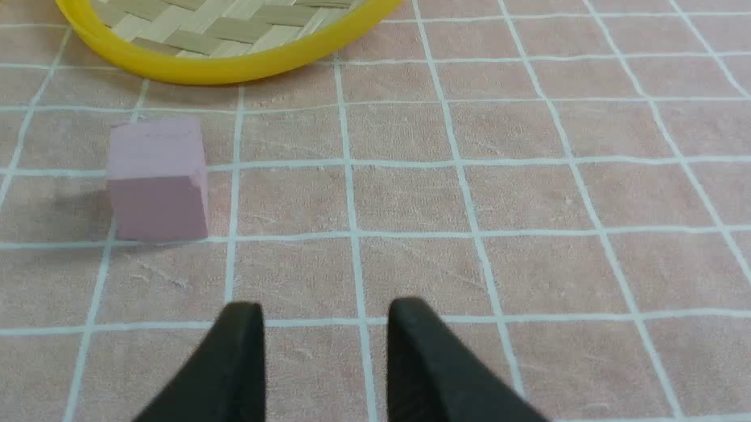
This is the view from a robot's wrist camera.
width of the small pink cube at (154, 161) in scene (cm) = 3.5
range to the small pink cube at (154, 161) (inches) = 10.6
